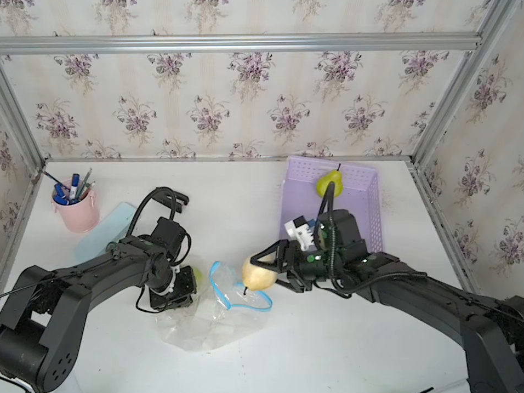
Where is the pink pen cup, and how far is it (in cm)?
(81, 215), 102.8 cm
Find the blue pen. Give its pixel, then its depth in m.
(75, 177), 1.017 m
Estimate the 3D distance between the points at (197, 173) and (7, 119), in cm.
54.6
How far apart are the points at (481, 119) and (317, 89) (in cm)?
41.5
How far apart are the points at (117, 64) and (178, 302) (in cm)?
62.4
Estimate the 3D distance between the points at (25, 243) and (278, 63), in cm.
81.5
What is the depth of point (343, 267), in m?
0.703
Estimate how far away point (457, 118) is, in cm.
110.7
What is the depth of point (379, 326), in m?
0.856
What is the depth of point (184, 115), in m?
1.156
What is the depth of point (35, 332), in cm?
48.2
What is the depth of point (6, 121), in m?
1.102
